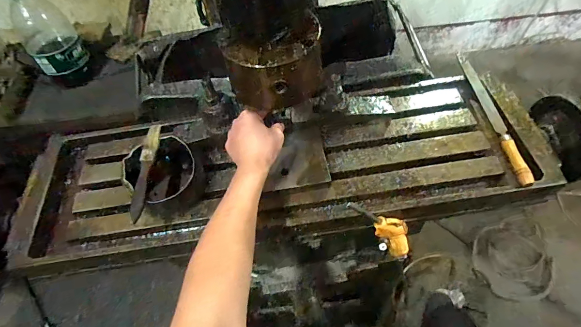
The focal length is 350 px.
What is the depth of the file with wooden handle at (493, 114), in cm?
55.8
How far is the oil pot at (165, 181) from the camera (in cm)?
51.7
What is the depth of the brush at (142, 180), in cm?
49.8
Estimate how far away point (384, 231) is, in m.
0.492
